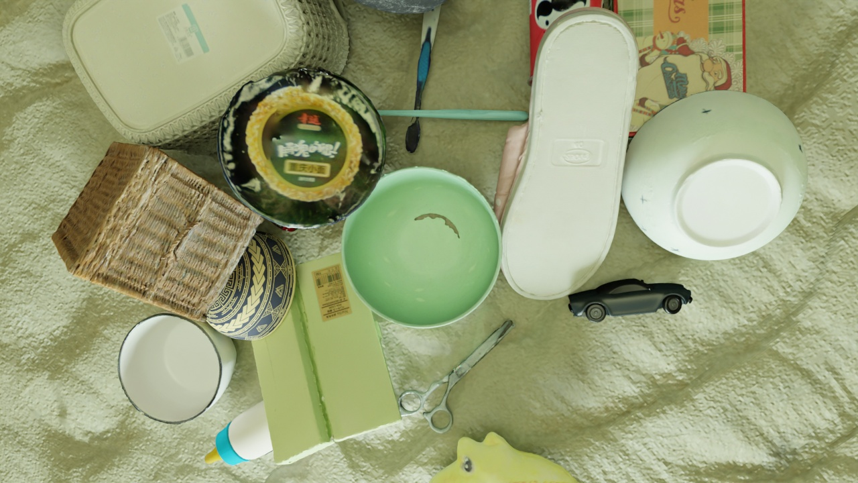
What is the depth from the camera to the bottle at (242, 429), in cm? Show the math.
Edge pixels: (204, 459), (268, 425)
Actual span across the line of sight ≈ 7.8 cm
Span in pixels = sqrt((268 - 204)^2 + (459 - 425)^2) = 72 px
Focal length ≈ 620 px
Distance = focal length * actual span / span in pixels = 620 * 7.8 / 72 = 67.2 cm
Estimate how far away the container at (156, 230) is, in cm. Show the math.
Edge pixels: (82, 190), (227, 282)
Actual span across the line of sight ≈ 15.8 cm
Span in pixels = sqrt((227 - 82)^2 + (282 - 190)^2) = 172 px
Distance = focal length * actual span / span in pixels = 620 * 15.8 / 172 = 57.0 cm
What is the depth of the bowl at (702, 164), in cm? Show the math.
Edge pixels: (622, 174), (807, 174)
Actual span across the line of sight ≈ 15.9 cm
Span in pixels = 807 - 622 = 185 px
Distance = focal length * actual span / span in pixels = 620 * 15.9 / 185 = 53.3 cm
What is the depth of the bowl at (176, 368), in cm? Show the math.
Edge pixels: (117, 360), (236, 360)
Actual span across the line of sight ≈ 12.6 cm
Span in pixels = 236 - 117 = 119 px
Distance = focal length * actual span / span in pixels = 620 * 12.6 / 119 = 65.6 cm
